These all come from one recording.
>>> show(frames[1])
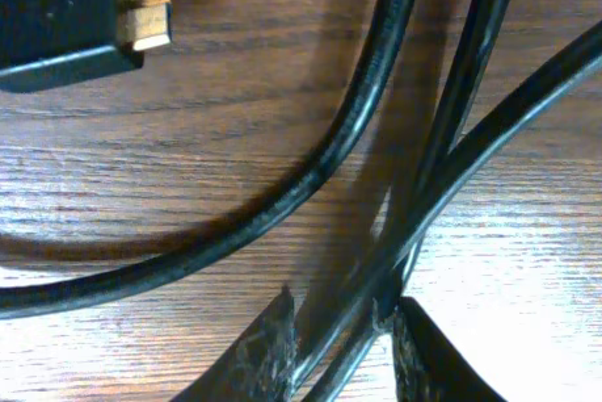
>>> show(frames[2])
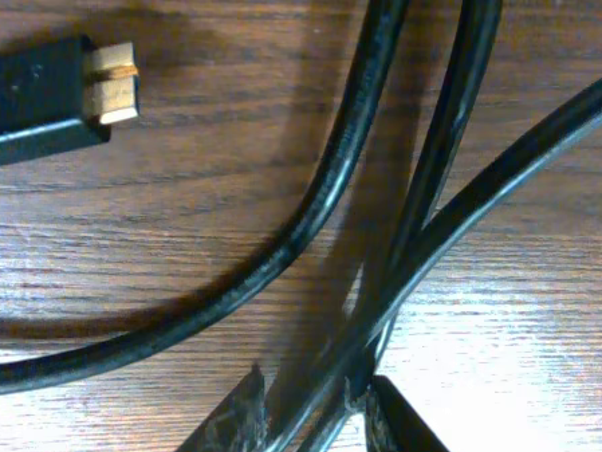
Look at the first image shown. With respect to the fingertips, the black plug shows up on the left side of the frame.
